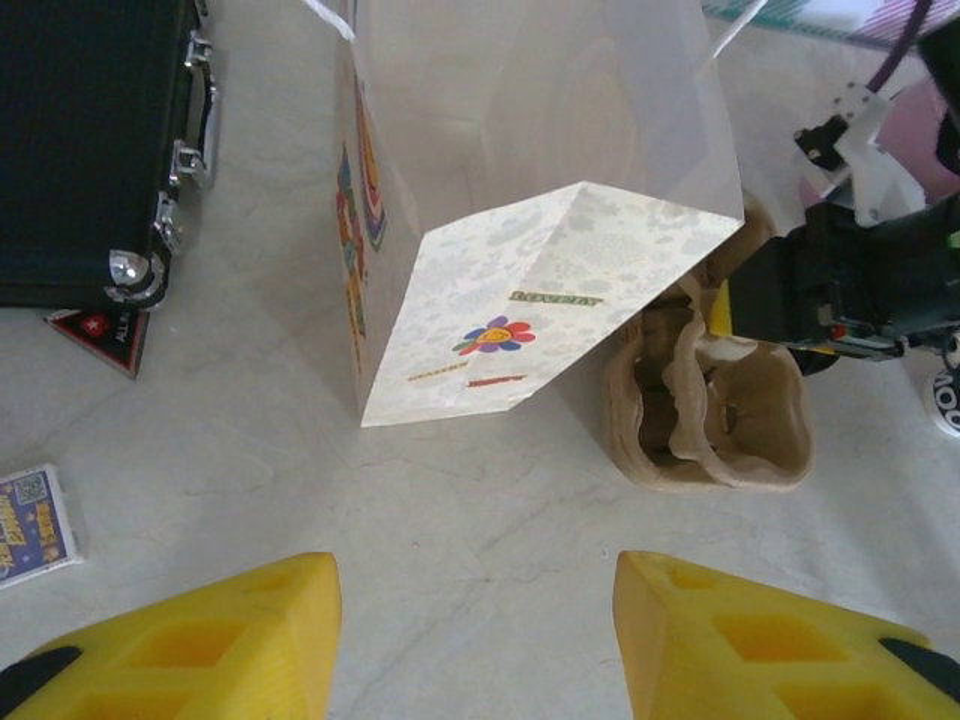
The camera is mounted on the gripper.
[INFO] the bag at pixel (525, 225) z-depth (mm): 187
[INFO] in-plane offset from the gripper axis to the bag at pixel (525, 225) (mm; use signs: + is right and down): [17, -29]
